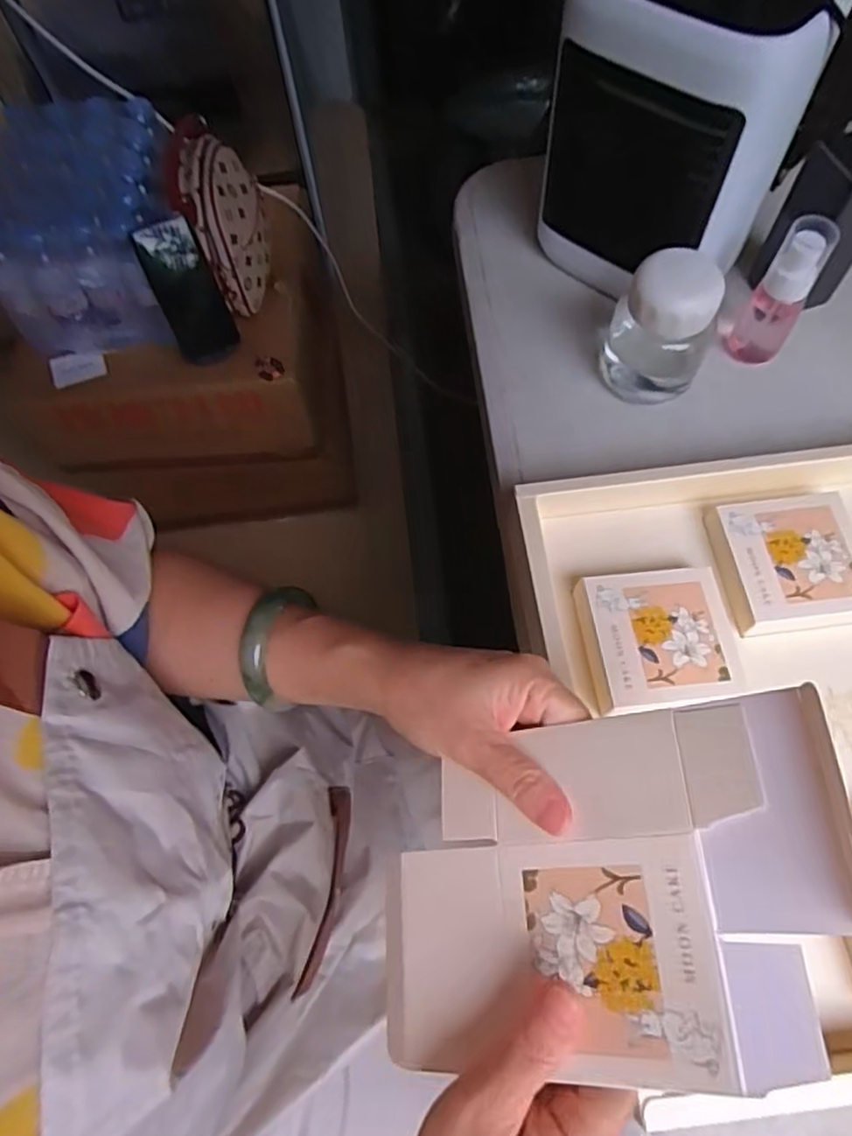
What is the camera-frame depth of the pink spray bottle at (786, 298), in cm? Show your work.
Edge pixels: (831, 222), (733, 360)
Real size across the view ≈ 12.9 cm
Size in the image = sqrt((831 - 733)^2 + (360 - 222)^2) = 169 px
Focal length ≈ 690 px
Distance = focal length * real size / size in the image = 690 * 12.9 / 169 = 52.7 cm
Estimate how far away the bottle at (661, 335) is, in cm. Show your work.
Edge pixels: (696, 250), (625, 401)
Real size across the view ≈ 12.6 cm
Size in the image = sqrt((696 - 625)^2 + (401 - 250)^2) = 167 px
Distance = focal length * real size / size in the image = 690 * 12.6 / 167 = 52.1 cm
